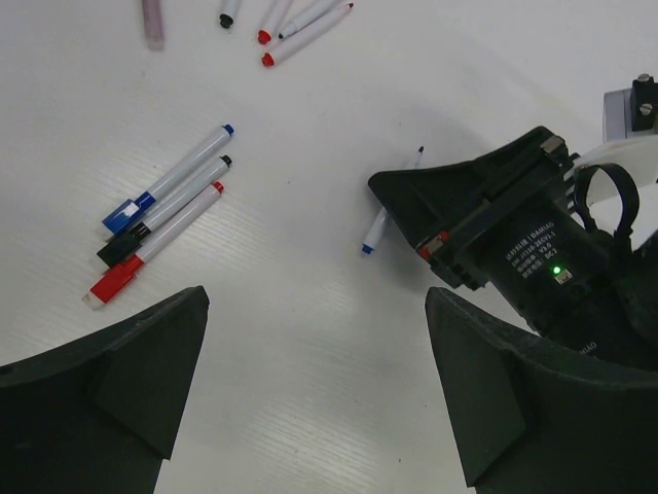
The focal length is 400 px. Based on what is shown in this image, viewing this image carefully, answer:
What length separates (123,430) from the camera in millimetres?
93

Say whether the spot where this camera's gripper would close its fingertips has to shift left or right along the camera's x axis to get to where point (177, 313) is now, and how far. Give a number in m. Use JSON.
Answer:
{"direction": "left", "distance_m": 0.042}

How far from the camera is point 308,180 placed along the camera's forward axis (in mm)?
295

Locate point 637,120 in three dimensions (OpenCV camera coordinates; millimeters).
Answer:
(164, -70, 213)

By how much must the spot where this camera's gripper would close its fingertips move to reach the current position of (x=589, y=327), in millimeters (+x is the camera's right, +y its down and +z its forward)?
(128, 19, 39)

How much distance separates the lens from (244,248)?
28.0 centimetres

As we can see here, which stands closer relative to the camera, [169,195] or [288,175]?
[169,195]

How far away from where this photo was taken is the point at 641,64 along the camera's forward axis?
39.0cm

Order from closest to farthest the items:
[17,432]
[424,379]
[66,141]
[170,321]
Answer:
[17,432] < [170,321] < [66,141] < [424,379]

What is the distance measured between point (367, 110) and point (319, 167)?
0.06 metres

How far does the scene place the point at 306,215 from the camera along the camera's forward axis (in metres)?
0.29

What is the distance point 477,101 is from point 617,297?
0.21 m

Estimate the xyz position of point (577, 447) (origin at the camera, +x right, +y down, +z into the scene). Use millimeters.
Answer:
(38, 30, 61)

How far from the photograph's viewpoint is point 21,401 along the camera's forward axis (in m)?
0.06

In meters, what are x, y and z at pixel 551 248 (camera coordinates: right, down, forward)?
(0.114, -0.002, 0.207)

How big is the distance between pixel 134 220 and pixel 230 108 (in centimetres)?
10.1

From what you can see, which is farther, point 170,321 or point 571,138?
point 571,138

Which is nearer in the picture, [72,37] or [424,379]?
[72,37]

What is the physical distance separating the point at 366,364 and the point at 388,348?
21 mm

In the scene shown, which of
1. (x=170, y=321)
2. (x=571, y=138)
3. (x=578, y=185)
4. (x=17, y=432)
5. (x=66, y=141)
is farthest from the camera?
(x=571, y=138)

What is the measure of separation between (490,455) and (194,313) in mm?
100

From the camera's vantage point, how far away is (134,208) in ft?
0.83

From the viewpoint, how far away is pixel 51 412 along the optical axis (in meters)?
0.07

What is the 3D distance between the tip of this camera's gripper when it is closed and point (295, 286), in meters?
0.14

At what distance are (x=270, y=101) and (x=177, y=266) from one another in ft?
0.44

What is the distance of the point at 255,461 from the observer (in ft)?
0.91

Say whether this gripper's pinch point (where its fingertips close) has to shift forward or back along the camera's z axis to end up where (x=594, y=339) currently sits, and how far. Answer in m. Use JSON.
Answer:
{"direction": "forward", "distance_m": 0.037}
